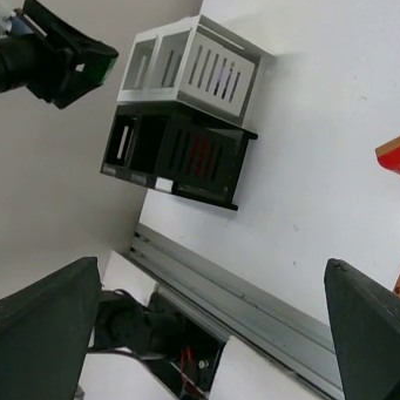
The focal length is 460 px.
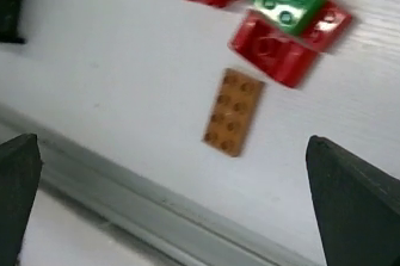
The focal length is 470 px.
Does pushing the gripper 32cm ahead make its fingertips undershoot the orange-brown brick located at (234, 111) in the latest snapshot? no
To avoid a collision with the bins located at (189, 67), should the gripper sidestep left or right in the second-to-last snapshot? right
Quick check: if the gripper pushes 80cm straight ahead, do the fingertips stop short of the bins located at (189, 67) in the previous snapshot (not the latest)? no
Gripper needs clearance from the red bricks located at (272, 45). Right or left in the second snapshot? left
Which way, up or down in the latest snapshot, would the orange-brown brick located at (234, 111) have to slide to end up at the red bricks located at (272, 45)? up
